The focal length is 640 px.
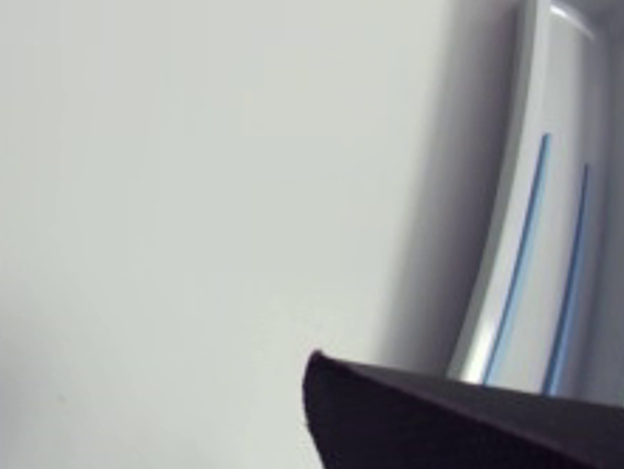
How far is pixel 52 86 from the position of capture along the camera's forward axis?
0.27m

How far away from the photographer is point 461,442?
0.07m

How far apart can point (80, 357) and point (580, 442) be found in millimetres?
212

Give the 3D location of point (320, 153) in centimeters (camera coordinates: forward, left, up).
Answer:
(29.2, -0.4, 3.6)

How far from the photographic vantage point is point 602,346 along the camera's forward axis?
274 millimetres

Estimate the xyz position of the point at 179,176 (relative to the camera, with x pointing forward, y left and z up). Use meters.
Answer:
(0.270, 0.056, 0.025)

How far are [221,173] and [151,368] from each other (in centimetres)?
8.9

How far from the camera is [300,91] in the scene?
0.30 meters

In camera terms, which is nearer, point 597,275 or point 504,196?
point 504,196

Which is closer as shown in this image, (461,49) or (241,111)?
(241,111)

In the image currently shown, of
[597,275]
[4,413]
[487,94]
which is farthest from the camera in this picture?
[487,94]

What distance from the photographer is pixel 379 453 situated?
0.09 m

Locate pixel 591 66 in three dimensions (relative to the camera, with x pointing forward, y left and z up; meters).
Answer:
(0.362, -0.178, 0.098)

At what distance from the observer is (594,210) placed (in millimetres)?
322

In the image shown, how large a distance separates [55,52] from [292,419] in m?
0.20

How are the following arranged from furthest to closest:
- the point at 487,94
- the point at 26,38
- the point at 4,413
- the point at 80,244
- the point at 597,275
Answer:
the point at 487,94 → the point at 597,275 → the point at 26,38 → the point at 80,244 → the point at 4,413

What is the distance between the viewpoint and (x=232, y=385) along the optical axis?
246 millimetres

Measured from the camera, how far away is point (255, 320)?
10.13 inches

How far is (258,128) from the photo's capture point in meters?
0.29

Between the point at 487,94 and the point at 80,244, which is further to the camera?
the point at 487,94

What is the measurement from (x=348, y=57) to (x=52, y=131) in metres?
0.15

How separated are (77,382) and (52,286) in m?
0.04

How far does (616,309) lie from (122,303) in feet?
0.72
